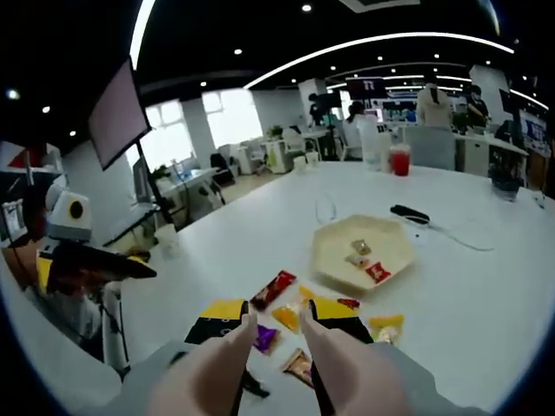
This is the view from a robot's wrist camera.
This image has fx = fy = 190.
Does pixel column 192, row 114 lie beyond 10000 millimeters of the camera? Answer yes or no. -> no
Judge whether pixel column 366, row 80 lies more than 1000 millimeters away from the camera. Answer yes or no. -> yes
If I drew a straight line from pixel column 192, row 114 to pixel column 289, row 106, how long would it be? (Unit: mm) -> 3580
